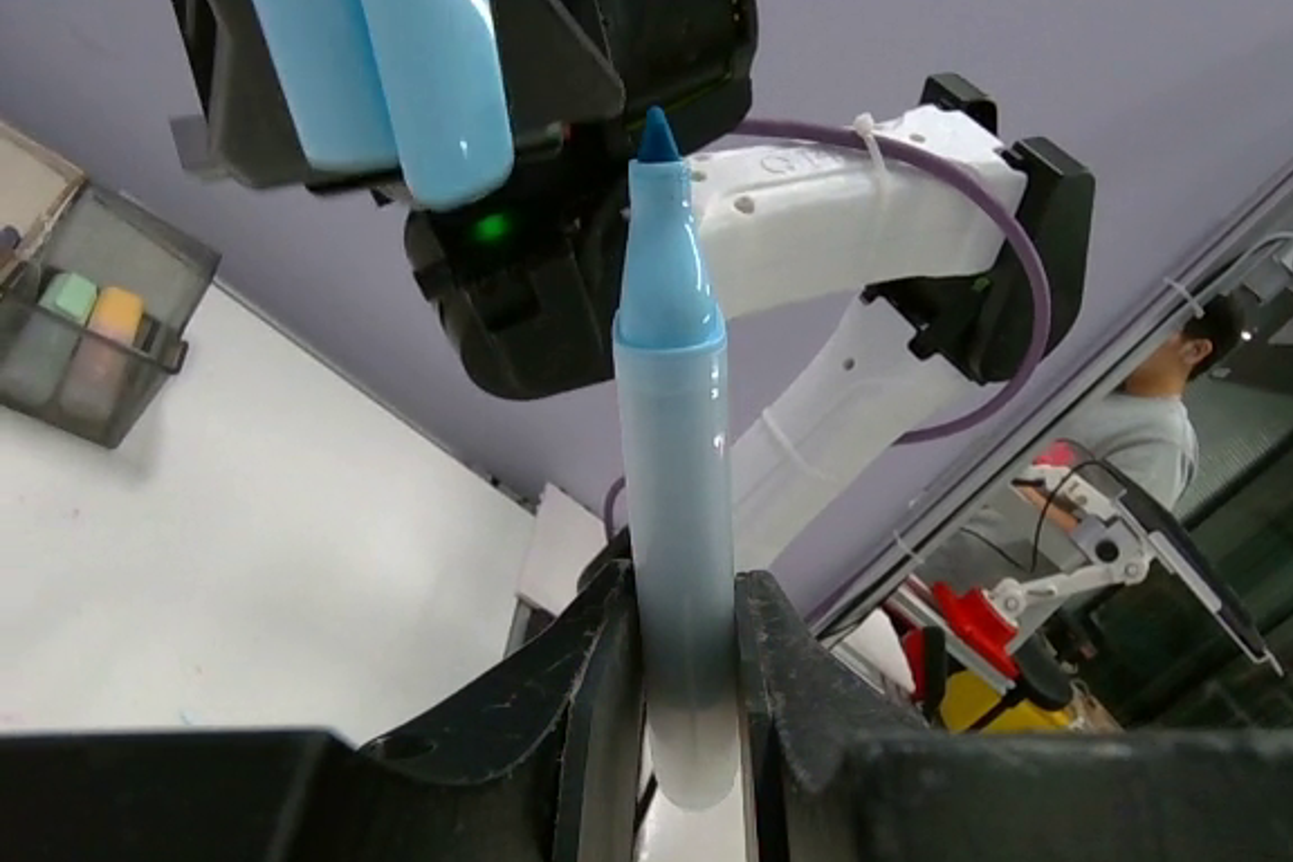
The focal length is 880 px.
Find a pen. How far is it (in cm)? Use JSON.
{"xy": [674, 497], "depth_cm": 11.3}
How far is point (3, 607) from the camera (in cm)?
36.1
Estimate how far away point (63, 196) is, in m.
0.500
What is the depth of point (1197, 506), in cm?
463.2
